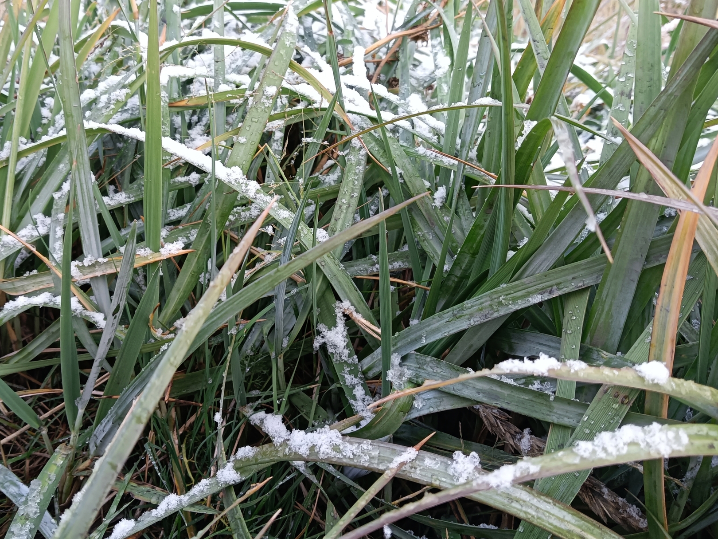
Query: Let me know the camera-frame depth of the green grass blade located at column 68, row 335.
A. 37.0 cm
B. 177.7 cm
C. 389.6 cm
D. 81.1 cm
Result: A
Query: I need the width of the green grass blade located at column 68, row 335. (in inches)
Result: 0.3 in.
